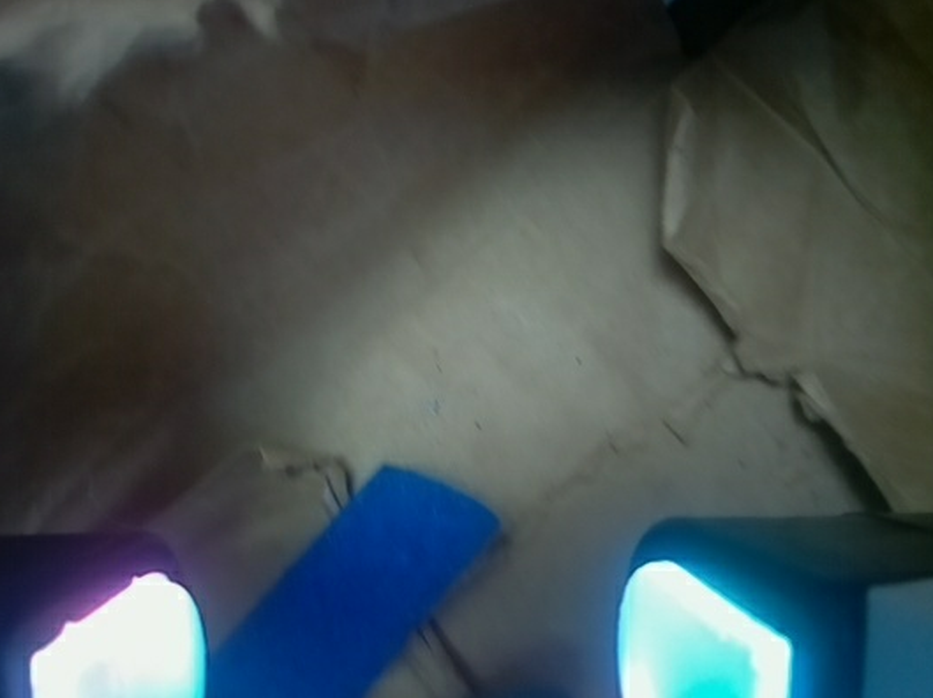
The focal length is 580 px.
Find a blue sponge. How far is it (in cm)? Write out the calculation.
Position in the image: (302, 660)
Edges: (296, 565), (400, 651)
Size in the image = sqrt((400 - 296)^2 + (651 - 565)^2) = 135 px
True size ≈ 2.9 cm
Depth = focal length * true size / size in the image = 580 * 2.9 / 135 = 12.5 cm
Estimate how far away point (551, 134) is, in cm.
14.9
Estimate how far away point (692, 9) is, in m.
0.136
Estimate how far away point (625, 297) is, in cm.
14.5
